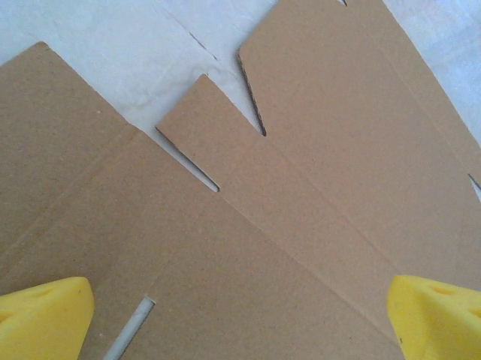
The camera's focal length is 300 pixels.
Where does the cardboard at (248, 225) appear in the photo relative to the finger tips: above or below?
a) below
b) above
b)

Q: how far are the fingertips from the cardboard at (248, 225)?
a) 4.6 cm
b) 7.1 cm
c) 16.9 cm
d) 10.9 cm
a)

